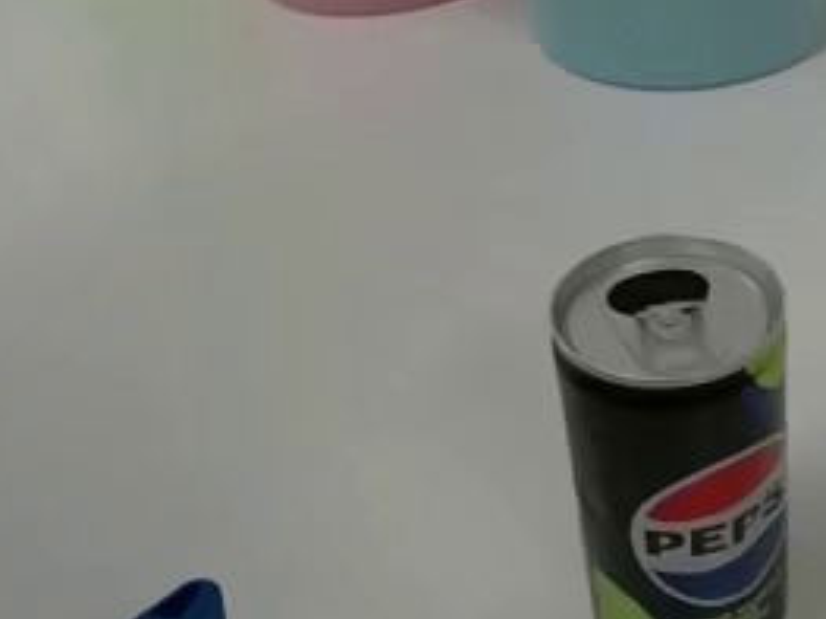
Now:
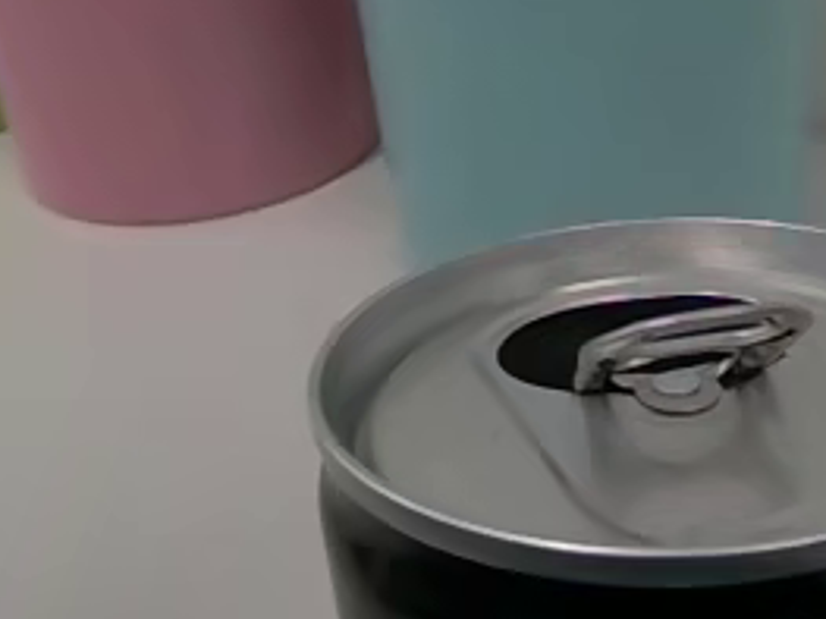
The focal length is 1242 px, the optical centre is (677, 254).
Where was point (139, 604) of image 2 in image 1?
[376, 232]
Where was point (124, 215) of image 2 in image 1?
[338, 10]
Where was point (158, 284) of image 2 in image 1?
[367, 55]
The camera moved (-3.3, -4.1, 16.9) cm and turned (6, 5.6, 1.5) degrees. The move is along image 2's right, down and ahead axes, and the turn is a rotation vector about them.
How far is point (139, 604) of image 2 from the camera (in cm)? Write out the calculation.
Same point in image 1: (376, 232)
Lens distortion: small
Corrected for the turn = (376, 232) rotated by (-6, -5.6, -1.5) degrees = (244, 373)
Disparity in y = 373 - 604 = -231 px
Pixels from centre = 373 - 254 = 119 px
Depth = (focal length * move down - pixels from centre * move ahead) / disparity = (1242 * (-4.1) - 119 * 16.9) / (-231) = (-5092.2 - 2011.1) / (-231) = -7103.3 / (-231) = 30.8 cm
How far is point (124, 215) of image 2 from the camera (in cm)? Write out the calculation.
Same point in image 1: (338, 10)
Lens distortion: small
Corrected for the turn = (338, 10) rotated by (-6, -5.6, -1.5) degrees = (205, 148)
Disparity in x = 205 - 124 = 81 px
Pixels from centre = 205 - 677 = -472 px
Depth = (focal length * move right - pixels from centre * move ahead) / disparity = (1242 * (-3.3) - (-472) * 16.9) / 81 = (-4098.6 - (-7976.8)) / 81 = 3878.2 / 81 = 47.9 cm
